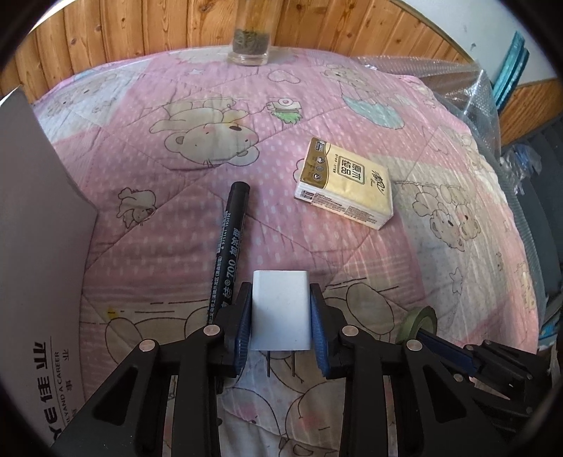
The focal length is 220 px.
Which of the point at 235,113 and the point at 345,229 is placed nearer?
the point at 345,229

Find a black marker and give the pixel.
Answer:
(231, 239)

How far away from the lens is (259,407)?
0.095m

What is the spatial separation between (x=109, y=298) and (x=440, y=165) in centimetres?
39.5

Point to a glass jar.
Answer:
(250, 46)

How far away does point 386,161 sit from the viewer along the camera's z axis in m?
0.207

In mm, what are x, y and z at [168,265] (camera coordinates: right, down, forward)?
(-68, 20, 121)

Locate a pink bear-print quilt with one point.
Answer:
(176, 105)

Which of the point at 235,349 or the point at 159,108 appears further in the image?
the point at 159,108

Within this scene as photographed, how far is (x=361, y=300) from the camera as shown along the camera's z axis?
0.135m

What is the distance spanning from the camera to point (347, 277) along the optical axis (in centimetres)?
14.0

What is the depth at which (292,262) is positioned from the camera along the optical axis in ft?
0.453

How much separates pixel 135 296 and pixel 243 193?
9.8cm

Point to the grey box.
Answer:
(39, 229)

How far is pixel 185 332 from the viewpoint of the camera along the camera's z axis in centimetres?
10.7

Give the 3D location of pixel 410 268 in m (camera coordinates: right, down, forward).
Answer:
(0.108, 0.029, 0.153)

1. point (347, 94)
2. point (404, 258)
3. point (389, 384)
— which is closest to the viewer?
point (389, 384)

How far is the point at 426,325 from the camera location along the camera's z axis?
116mm

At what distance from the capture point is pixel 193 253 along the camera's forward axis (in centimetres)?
12.8

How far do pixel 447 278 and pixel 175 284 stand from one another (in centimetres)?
22.7

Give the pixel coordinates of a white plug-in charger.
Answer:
[280,316]

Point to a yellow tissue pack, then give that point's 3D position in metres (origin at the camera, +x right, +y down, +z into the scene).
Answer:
(347,183), at (0.048, -0.035, 0.144)

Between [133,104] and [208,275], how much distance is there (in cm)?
23.0
